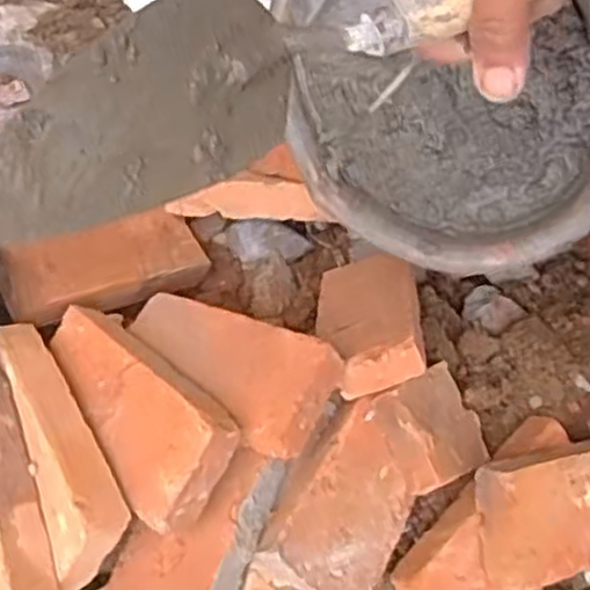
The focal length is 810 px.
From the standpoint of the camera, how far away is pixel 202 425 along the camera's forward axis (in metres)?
0.590

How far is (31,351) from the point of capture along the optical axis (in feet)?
2.154

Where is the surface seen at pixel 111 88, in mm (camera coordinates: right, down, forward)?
(-67, -76, 297)

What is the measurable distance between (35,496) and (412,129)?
37.8 cm

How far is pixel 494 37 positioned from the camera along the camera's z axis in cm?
30.5

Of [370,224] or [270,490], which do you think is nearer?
[370,224]

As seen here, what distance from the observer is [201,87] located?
1.046ft

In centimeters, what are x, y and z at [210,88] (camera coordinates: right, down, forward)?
(-3.4, -8.3, 32.2)

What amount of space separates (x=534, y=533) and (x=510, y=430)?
110mm

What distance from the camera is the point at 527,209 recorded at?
1.835 feet

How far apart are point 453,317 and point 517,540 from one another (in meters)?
0.227

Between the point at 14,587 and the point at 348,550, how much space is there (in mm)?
241

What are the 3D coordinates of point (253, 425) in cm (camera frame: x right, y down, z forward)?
(-3.0, 9.7, 62.9)

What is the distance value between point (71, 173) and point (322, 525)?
42.7cm

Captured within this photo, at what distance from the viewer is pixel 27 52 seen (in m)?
0.821

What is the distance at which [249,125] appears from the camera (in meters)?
0.340

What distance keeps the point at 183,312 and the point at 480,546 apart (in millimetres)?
311

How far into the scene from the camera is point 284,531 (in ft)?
2.087

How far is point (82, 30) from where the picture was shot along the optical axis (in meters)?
0.866
